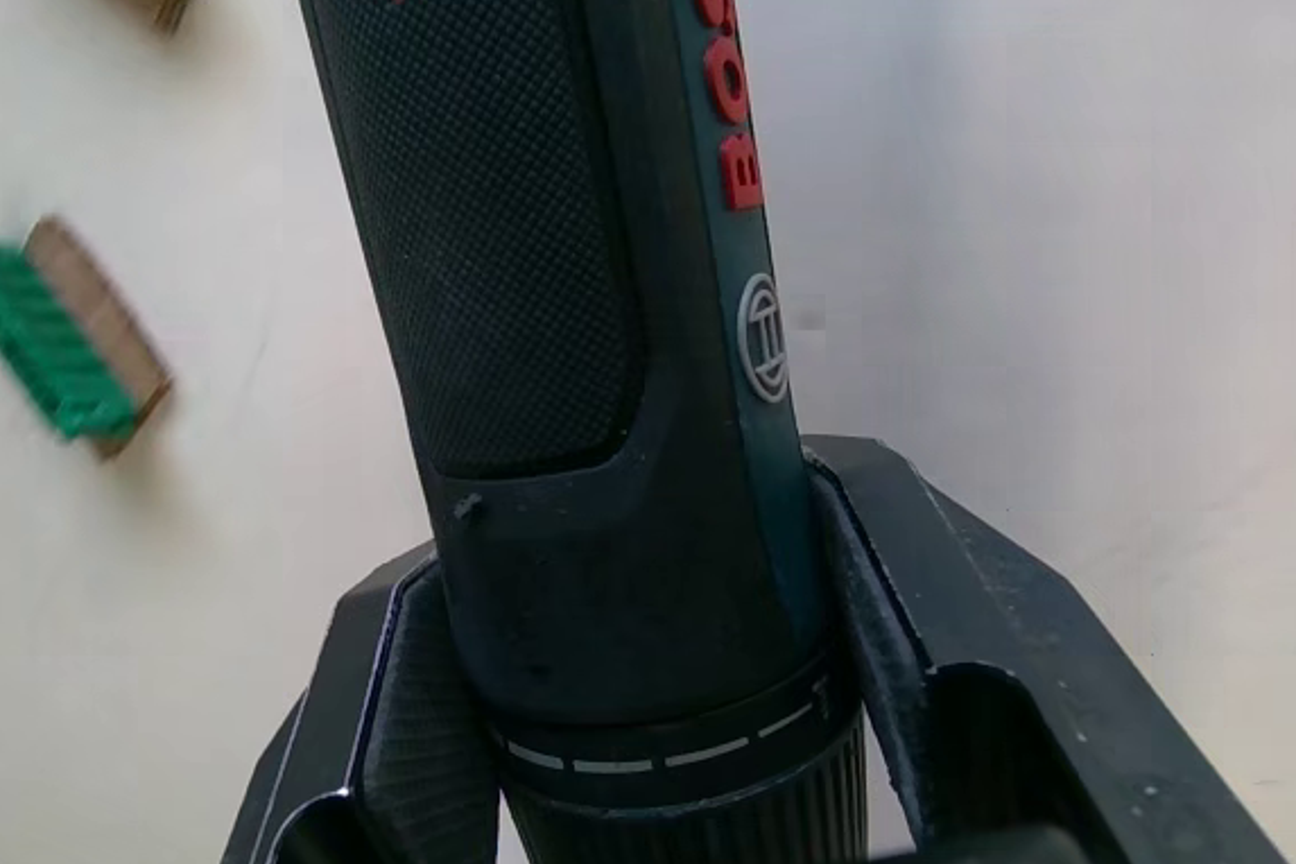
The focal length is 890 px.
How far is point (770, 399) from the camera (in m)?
0.07
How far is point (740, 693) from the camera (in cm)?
7.2
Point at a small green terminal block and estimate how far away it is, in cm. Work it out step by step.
Position in the image: (37, 338)
Edges: (8, 363), (70, 318)
Size in the image = √((70 − 8)² + (363 − 318)²) = 77 px
True size ≈ 1.4 cm
Depth = focal length × true size / size in the image = 890 × 1.4 / 77 = 16.2 cm
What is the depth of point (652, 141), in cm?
6.3
